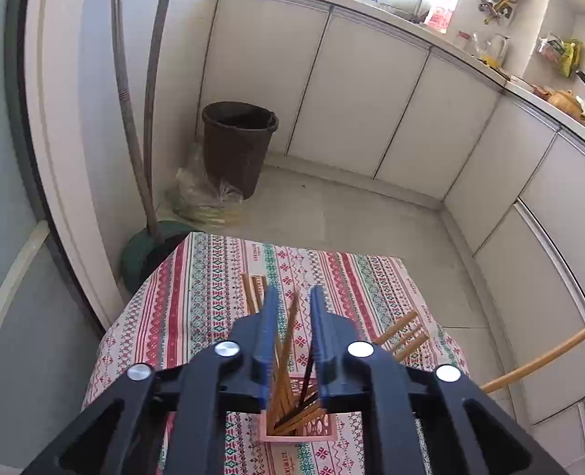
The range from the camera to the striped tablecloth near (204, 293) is 0.425 meters.
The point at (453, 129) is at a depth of 1.019 meters.
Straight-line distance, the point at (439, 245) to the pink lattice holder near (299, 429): 1.110 meters.
